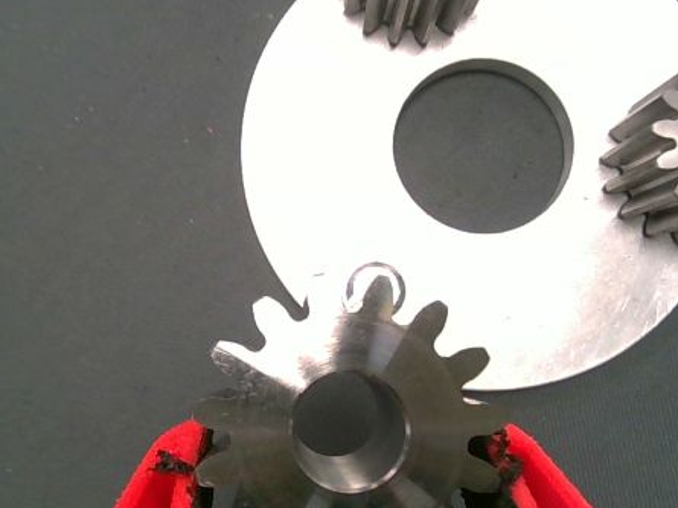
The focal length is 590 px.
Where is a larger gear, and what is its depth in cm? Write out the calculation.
Pixel: (363, 495)
Edge pixels: (217, 443), (501, 422)
Apparent size = √((501 - 217)² + (443 - 422)²) = 285 px
Real size ≈ 3.9 cm
Depth = focal length · real size / apparent size = 590 · 3.9 / 285 = 8.1 cm
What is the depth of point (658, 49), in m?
0.170
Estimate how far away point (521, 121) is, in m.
0.177
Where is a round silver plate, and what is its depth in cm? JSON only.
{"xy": [559, 292], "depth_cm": 16.8}
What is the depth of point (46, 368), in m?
0.183
